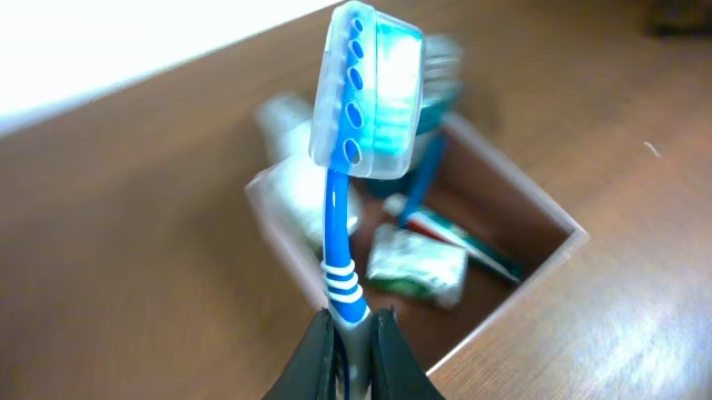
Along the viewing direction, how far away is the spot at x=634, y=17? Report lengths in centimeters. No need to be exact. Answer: 62
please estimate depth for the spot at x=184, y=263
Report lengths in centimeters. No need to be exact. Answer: 35
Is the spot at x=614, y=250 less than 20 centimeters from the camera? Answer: no
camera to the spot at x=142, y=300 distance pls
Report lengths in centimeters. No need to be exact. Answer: 33
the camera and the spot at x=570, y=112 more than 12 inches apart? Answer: yes
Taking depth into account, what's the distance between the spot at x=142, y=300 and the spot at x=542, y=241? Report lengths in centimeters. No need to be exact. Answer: 37
